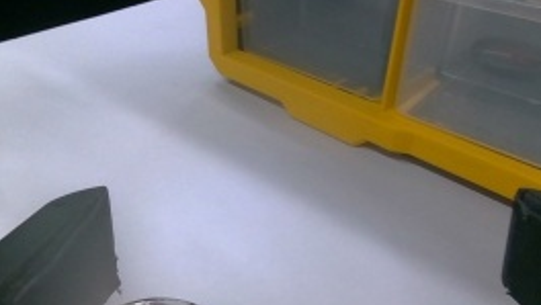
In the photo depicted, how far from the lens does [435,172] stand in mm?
244

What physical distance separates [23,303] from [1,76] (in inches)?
12.75

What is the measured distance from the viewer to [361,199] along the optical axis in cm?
22.6

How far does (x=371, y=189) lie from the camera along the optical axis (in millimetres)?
233

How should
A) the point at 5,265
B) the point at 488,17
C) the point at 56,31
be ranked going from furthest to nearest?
the point at 56,31
the point at 488,17
the point at 5,265

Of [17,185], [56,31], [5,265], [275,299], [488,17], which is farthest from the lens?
[56,31]

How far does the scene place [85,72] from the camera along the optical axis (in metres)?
0.338

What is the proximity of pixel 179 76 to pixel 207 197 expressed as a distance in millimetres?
141

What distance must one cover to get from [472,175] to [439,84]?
0.158 feet

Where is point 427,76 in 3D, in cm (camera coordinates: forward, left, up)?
(22.8, -7.9, 3.8)

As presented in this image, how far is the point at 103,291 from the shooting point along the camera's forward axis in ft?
0.276

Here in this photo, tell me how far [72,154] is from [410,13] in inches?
7.69

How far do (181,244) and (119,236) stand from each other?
29 millimetres

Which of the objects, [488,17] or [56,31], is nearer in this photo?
[488,17]

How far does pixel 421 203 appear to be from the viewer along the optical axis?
0.223 m

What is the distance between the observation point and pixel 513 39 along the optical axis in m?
0.196

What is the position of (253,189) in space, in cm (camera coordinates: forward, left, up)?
(23.1, 0.9, -1.9)

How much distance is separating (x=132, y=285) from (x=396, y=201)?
0.434 feet

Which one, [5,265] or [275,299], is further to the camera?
[275,299]

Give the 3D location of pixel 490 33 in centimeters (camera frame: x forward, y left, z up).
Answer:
(20.1, -9.8, 5.3)

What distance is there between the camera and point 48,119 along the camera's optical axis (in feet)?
0.927

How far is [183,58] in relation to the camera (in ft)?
1.189
